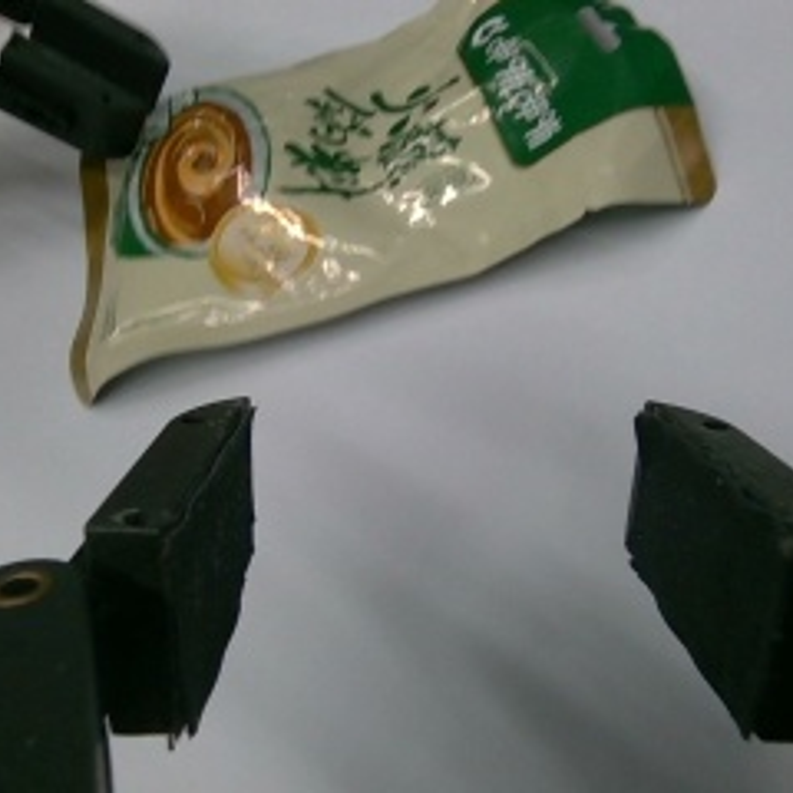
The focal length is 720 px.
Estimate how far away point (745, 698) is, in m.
0.073
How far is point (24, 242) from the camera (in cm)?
24.6
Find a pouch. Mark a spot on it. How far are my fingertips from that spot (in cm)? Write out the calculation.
Where the fingertips would meet: at (429, 438), depth ≈ 11.2 cm
Pouch: at (384, 156), depth ≈ 20.4 cm
Forward = object depth − fingertip depth = 20.4 − 11.2 = 9.2 cm
Right of the fingertips ≈ -0.5 cm
Down from the fingertips ≈ -7.4 cm
Total distance = √(forward² + right² + down²) = √(9.2² + (-0.5)² + (-7.4)²) = 11.8 cm
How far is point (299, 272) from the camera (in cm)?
18.9
